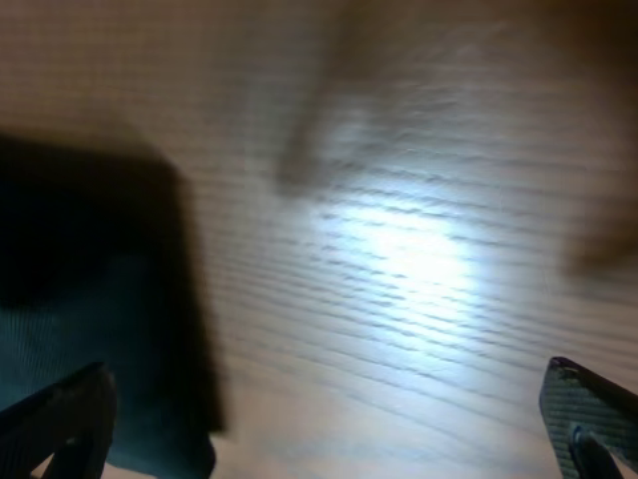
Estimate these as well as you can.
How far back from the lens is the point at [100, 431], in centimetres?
9.1 centimetres
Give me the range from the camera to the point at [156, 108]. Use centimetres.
12.5 centimetres
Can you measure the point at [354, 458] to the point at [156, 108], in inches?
5.9 inches
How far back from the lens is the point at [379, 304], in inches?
5.2 inches
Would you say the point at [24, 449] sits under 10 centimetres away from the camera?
yes
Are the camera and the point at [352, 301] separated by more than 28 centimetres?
no
